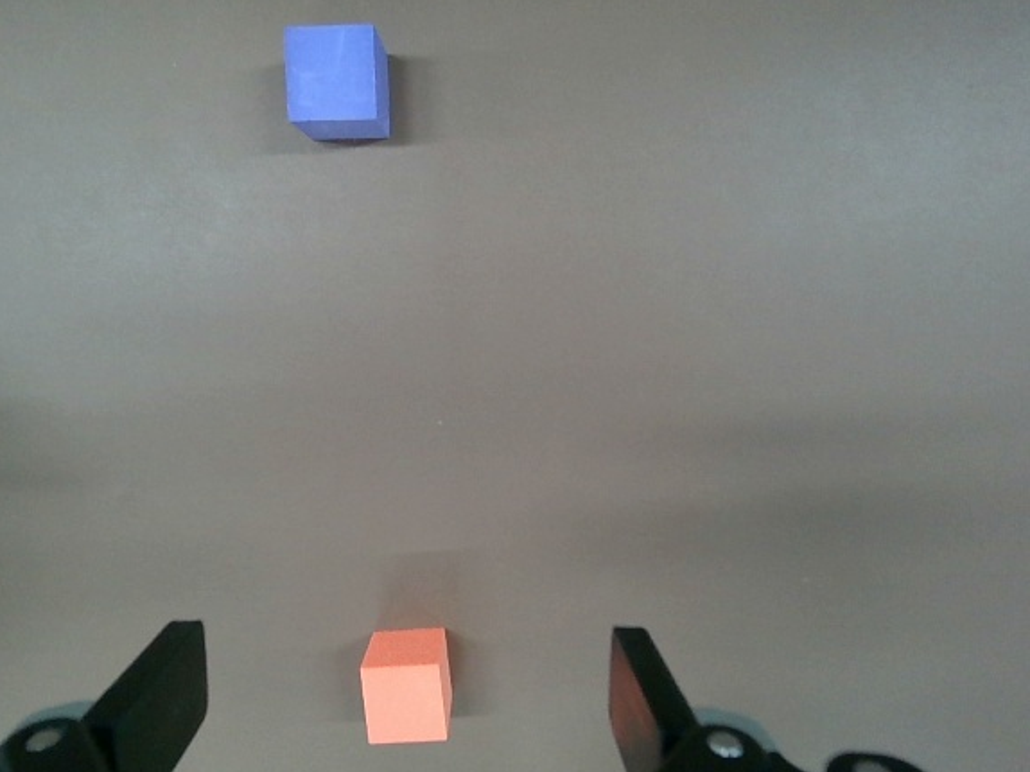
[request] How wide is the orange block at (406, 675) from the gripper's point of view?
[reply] 6.5 cm
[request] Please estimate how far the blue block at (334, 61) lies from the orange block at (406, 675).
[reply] 43.5 cm
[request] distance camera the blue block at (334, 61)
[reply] 45.2 cm
